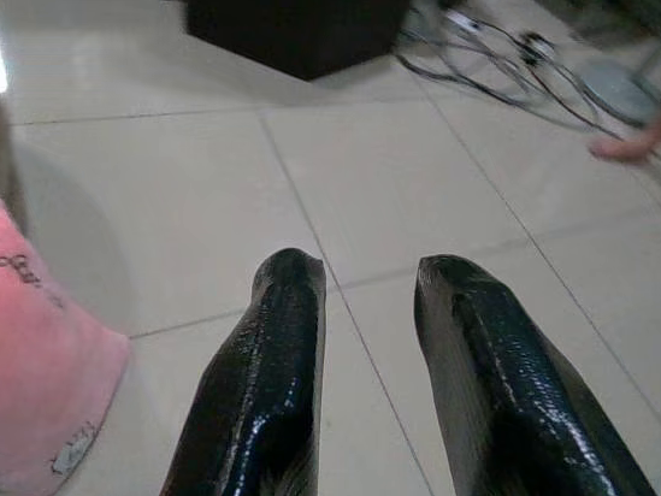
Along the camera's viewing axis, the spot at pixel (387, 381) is 878 mm out.
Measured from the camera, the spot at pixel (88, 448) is 701 mm away.
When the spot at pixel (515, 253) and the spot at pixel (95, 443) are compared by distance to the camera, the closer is the spot at pixel (95, 443).
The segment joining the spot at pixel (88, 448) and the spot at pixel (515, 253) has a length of 910 mm.
